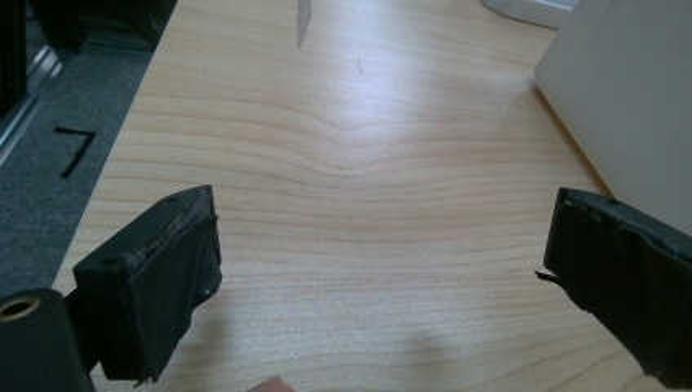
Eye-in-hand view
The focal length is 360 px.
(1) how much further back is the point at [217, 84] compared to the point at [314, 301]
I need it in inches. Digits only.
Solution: 2.7
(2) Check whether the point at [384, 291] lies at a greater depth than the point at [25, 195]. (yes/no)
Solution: No.
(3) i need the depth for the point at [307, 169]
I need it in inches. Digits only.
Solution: 7.4
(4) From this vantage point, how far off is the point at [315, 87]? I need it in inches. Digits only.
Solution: 9.2
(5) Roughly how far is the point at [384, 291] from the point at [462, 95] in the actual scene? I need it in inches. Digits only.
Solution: 7.1
